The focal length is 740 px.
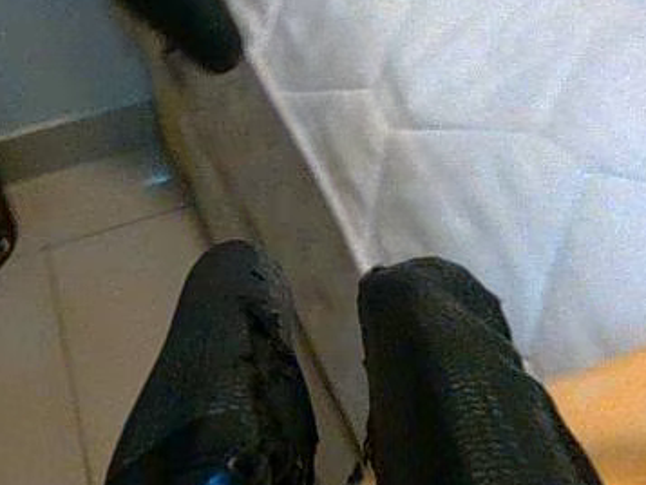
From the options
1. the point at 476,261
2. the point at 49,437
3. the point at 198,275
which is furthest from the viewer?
the point at 49,437

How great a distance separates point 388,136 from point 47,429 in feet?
2.144

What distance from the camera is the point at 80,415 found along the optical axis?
892 millimetres

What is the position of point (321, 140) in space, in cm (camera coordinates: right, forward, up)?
(-0.1, 46.8, 6.5)

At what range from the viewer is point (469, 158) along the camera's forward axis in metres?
0.392

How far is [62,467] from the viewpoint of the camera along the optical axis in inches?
33.48

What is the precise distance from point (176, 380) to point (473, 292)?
0.117 ft

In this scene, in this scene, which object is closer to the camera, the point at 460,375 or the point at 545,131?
the point at 460,375

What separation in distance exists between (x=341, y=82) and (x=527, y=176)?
5.92 inches

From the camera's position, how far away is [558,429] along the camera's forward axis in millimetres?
67

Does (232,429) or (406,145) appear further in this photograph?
(406,145)

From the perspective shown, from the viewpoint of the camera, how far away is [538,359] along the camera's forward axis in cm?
33.3

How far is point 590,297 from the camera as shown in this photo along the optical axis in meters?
0.328

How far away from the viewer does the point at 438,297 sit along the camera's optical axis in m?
0.079

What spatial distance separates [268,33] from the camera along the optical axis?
0.533 metres

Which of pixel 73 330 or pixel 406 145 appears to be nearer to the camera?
pixel 406 145

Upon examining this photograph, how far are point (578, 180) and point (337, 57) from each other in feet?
0.622

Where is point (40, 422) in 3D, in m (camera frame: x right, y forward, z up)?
(-0.347, 0.889, -0.221)

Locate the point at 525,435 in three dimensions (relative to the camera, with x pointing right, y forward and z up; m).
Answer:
(0.017, 0.063, -0.016)

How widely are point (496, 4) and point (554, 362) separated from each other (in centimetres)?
22.4

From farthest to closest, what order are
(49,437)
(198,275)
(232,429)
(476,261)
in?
(49,437) → (476,261) → (198,275) → (232,429)

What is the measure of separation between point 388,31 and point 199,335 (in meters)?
0.420

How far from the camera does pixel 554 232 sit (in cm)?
34.8
